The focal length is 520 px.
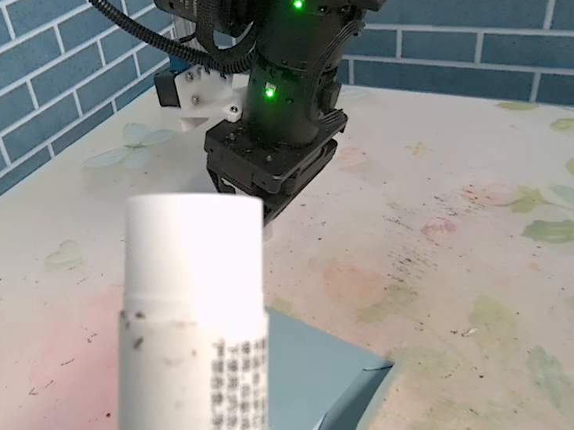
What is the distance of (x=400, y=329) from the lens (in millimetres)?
384

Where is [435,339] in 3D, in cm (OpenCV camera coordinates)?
(9.4, 7.8, 37.7)

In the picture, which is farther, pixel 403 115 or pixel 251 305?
pixel 403 115

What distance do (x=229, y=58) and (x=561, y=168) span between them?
0.332 meters

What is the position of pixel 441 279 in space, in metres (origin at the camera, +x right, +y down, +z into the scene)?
(0.109, 0.046, 0.420)

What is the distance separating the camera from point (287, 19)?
31.9cm

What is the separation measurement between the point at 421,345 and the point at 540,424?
7.5 cm

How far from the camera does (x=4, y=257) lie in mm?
465

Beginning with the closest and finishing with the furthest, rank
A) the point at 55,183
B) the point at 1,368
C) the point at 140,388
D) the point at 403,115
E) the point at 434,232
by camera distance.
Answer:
the point at 140,388, the point at 1,368, the point at 434,232, the point at 55,183, the point at 403,115

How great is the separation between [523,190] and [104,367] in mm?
375

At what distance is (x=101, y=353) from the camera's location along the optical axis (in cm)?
37.4

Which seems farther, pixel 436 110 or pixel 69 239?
pixel 436 110

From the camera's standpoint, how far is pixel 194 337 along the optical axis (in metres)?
0.075

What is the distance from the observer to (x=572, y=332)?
37.8 centimetres

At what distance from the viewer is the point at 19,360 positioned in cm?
37.3

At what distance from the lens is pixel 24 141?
598 millimetres

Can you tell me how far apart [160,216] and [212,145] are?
303 mm
